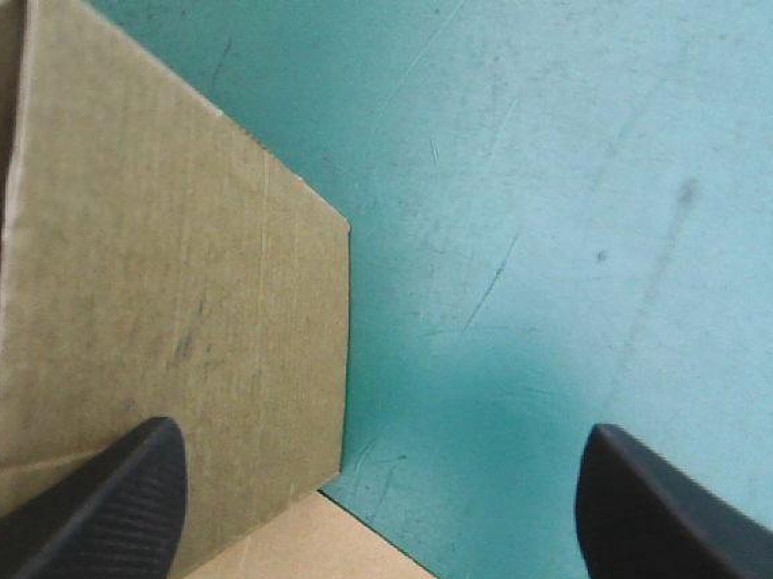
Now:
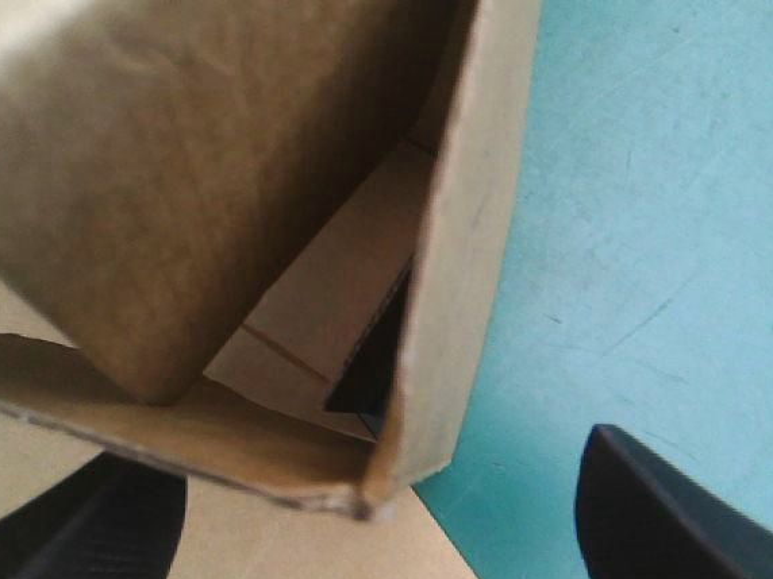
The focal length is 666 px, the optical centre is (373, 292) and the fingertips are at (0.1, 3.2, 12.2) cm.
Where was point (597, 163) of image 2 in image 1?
[407, 160]
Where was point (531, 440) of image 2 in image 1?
[427, 425]
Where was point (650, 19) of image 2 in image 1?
[411, 8]
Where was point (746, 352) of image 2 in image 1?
[581, 286]
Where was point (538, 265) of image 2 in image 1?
[385, 269]
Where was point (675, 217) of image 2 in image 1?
[486, 187]
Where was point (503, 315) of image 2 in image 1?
[368, 324]
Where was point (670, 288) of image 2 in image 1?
[501, 251]
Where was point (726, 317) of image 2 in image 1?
[555, 261]
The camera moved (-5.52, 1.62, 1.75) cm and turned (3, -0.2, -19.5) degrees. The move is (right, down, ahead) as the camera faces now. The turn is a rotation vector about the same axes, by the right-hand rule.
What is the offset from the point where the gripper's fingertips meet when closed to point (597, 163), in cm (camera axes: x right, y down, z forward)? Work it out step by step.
Match in image 1: (407, 160)
Lens distortion: small
Corrected for the turn = (407, 160) rotated by (-3, 0.2, 19.5) degrees = (445, 214)
Parallax in x = 445 - 597 = -152 px
Pixels from centre = 445 - 373 = 72 px
Depth = (focal length * move right - pixels from centre * move ahead) / parallax = (666 * (-5.52) - 72 * 1.75) / (-152) = (-3676.32 - 126) / (-152) = -3802.32 / (-152) = 25.0 cm
Right of the camera = (x - centre x) * depth / focal length = (597 - 373) * 25.0 / 666 = 8.4 cm
Down from the camera = (y - centre y) * depth / focal length = (163 - 292) * 25.0 / 666 = -4.8 cm
Offset = (right, down, depth) - fingertips = (8.4, -4.8, 25.0) - (0.1, 3.2, 12.2) = (8.3, -8.0, 12.8) cm
If I closed now, would that point be between the fingertips? no
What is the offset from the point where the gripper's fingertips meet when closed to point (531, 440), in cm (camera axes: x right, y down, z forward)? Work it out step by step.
Match in image 1: (427, 425)
Lens distortion: small
Corrected for the turn = (427, 425) rotated by (-3, 0.2, 19.5) degrees = (376, 472)
Parallax in x = 376 - 531 = -155 px
Pixels from centre = 376 - 373 = 3 px
Depth = (focal length * move right - pixels from centre * move ahead) / parallax = (666 * (-5.52) - 3 * 1.75) / (-155) = (-3676.32 - 5.25) / (-155) = -3681.57 / (-155) = 23.8 cm
Right of the camera = (x - centre x) * depth / focal length = (531 - 373) * 23.8 / 666 = 5.6 cm
Down from the camera = (y - centre y) * depth / focal length = (440 - 292) * 23.8 / 666 = 5.3 cm
Offset = (right, down, depth) - fingertips = (5.6, 5.3, 23.8) - (0.1, 3.2, 12.2) = (5.5, 2.1, 11.6) cm
If I closed now, would that point be between the fingertips? no
